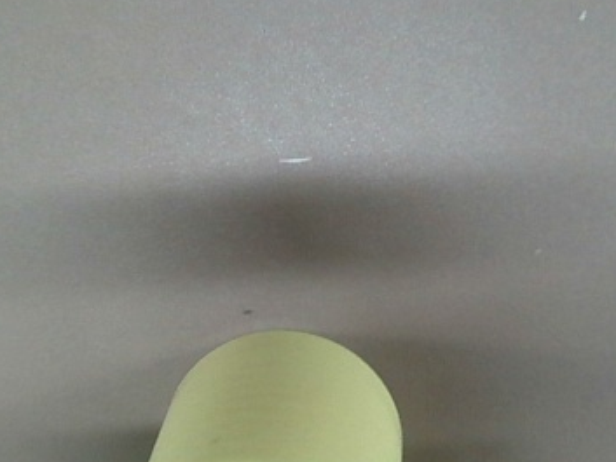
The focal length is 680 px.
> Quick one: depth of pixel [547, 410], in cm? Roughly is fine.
21
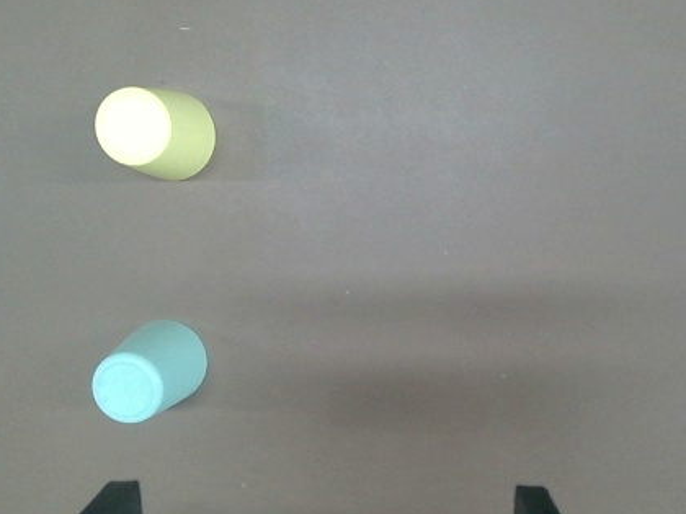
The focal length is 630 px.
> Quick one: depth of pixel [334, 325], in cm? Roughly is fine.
55
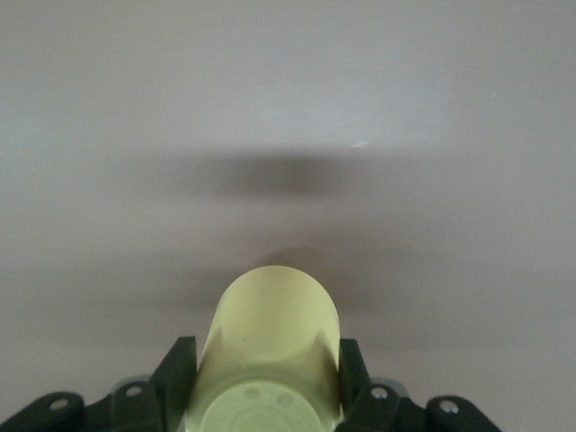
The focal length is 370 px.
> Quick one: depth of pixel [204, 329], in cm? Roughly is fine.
28
